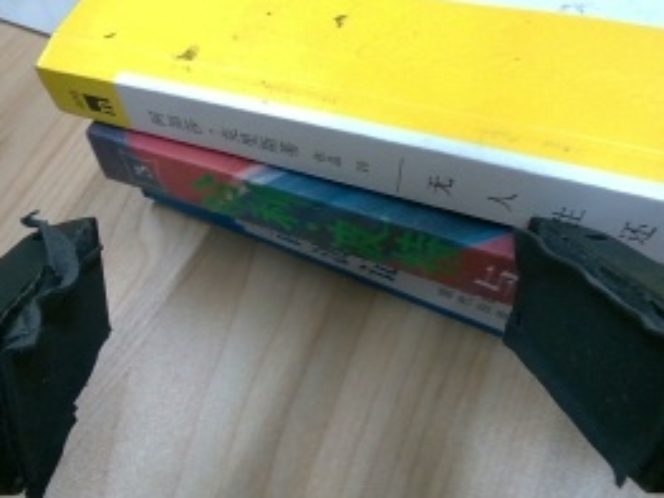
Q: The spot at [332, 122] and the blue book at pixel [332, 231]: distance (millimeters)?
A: 25
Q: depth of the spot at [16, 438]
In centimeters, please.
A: 6.5
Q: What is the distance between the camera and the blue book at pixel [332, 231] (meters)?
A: 0.117
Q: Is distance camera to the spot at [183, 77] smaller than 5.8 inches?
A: Yes.
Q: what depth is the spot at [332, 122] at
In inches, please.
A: 4.0
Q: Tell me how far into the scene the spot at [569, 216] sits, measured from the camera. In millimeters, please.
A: 92
